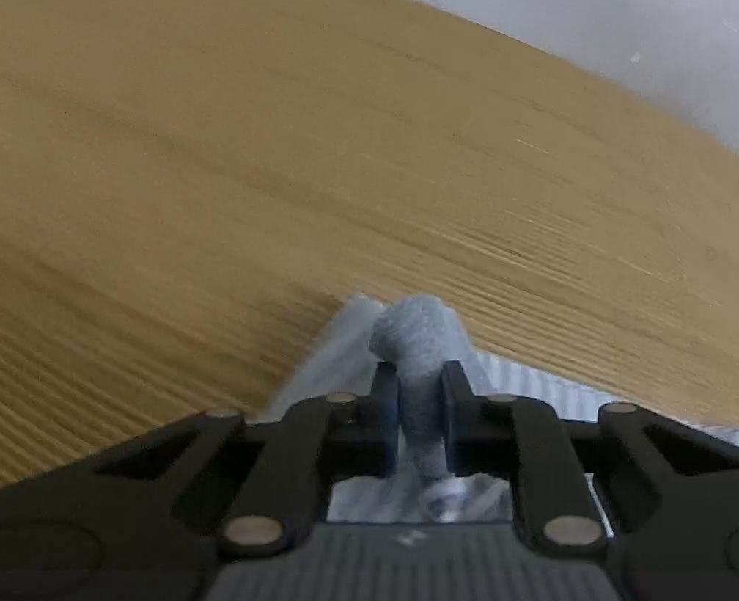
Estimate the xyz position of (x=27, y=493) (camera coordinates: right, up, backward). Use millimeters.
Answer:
(-50, -27, -64)

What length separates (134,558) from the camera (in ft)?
0.181

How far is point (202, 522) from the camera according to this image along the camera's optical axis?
73mm

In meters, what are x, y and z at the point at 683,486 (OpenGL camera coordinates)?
(0.043, -0.026, -0.063)

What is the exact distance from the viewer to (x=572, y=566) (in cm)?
5.3

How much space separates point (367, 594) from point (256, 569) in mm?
13

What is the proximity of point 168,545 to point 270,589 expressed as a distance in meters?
0.015

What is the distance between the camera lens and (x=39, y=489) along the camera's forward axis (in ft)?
0.213

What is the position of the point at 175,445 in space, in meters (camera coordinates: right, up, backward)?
(-0.034, -0.025, -0.088)

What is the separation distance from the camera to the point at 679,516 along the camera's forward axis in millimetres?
57

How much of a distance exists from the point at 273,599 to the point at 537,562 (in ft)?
0.097

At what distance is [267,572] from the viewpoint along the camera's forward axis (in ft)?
0.181

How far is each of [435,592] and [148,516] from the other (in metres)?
0.037

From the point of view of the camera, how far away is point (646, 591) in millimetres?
47

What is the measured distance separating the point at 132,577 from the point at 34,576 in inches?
0.52

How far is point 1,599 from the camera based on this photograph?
1.76 inches

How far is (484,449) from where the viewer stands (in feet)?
0.325
